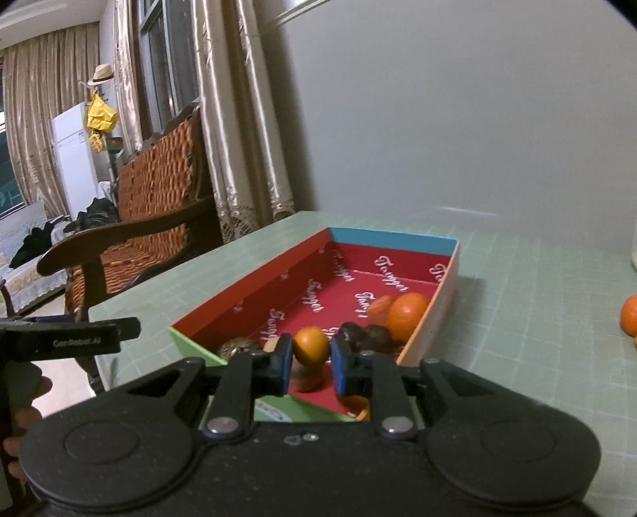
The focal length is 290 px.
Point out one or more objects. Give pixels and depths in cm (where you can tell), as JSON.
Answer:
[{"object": "small orange", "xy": [311, 345]}, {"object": "box", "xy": [254, 294], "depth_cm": 28.9}]

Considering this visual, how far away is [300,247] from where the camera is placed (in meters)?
0.339

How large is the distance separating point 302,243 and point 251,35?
2.066ft

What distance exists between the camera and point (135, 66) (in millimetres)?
1444

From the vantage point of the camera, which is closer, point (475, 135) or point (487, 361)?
point (487, 361)

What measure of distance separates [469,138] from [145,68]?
2.155 metres

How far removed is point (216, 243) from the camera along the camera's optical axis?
90.0 centimetres

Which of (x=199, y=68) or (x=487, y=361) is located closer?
(x=487, y=361)

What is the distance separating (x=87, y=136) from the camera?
6.853 ft

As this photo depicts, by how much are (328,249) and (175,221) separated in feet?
1.856

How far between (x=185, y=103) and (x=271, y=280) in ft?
4.912

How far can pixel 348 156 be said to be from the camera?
0.651 m

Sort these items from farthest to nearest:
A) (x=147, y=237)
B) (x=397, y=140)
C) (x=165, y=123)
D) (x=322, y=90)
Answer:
(x=165, y=123) > (x=147, y=237) > (x=322, y=90) > (x=397, y=140)

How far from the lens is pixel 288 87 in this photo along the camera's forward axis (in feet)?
2.221

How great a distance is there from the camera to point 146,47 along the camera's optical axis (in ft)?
4.679

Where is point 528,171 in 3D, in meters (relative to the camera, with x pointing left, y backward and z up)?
(-0.369, -0.384, 0.168)

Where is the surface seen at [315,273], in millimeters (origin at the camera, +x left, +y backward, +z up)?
(-6, -366, -4)

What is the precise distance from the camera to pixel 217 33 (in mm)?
564
